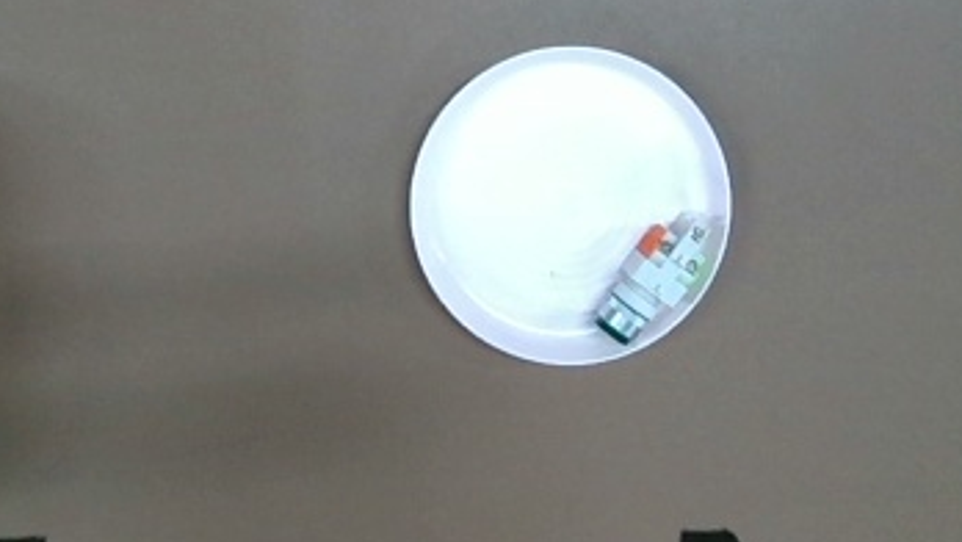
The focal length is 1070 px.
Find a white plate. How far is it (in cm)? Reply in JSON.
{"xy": [568, 147], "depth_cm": 62.7}
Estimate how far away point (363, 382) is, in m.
0.642
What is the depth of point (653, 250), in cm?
60.3
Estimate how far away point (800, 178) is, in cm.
62.9
